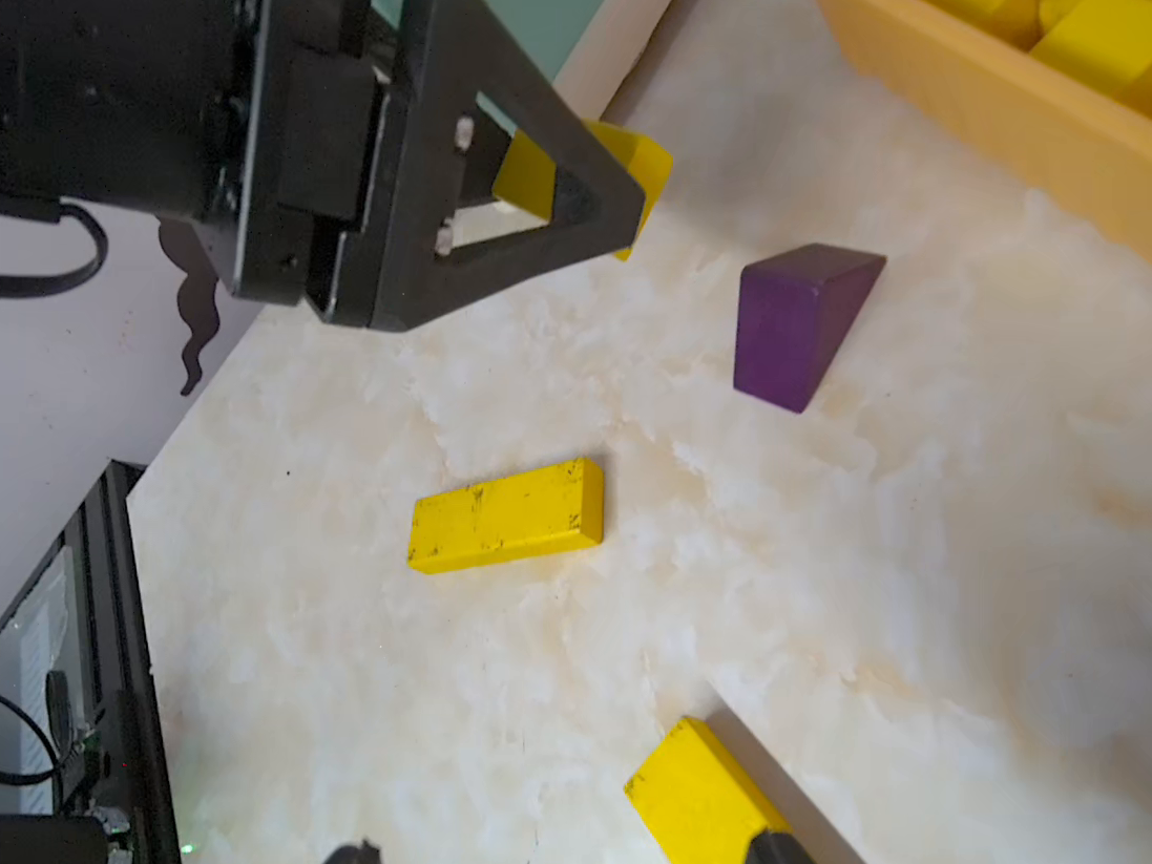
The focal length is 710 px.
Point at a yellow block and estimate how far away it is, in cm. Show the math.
Position in the image: (529, 514)
Opposite edges: (499, 480), (513, 560)
Size in the image = sqrt((513 - 499)^2 + (560 - 480)^2) = 81 px
Actual size ≈ 3.2 cm
Distance = focal length * actual size / size in the image = 710 * 3.2 / 81 = 28.0 cm
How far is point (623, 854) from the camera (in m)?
0.22
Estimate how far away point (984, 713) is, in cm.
18.1
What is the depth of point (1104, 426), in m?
0.19
